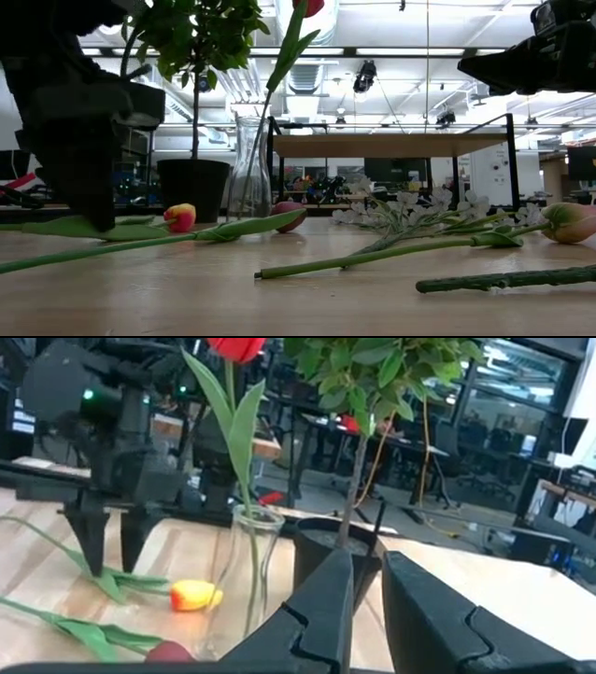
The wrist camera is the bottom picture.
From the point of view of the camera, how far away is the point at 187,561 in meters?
0.606

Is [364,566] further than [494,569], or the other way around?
[364,566]

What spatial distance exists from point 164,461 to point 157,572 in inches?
6.43

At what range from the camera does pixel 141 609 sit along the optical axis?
472 millimetres

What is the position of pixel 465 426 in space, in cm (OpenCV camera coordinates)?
(189.6, -89.8, 485.0)

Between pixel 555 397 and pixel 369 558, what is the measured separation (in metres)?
5.301

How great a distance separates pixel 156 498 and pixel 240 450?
0.540 ft

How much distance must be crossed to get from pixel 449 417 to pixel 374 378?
4844mm

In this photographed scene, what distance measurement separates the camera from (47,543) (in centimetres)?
56.3

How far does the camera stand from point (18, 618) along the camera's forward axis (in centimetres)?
41.3

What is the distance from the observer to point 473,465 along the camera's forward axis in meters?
4.809

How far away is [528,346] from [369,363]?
5344mm

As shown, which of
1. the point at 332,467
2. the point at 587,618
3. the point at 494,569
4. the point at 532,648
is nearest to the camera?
the point at 532,648

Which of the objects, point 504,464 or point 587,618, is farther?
point 504,464

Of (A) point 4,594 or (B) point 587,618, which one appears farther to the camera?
(A) point 4,594

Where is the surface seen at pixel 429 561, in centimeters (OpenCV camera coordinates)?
(11.2, 4.6, 36.7)

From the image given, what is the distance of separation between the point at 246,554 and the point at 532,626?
9.17 inches

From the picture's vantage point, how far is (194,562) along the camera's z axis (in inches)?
23.84

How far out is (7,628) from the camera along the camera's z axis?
0.398m

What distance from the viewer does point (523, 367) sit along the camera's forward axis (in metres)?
4.787

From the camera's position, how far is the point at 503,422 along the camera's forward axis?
481.2 centimetres

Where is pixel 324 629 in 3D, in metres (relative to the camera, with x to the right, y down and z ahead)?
(0.004, 0.019, 0.067)

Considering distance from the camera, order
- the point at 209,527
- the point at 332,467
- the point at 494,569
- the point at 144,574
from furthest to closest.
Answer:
the point at 332,467 → the point at 209,527 → the point at 144,574 → the point at 494,569
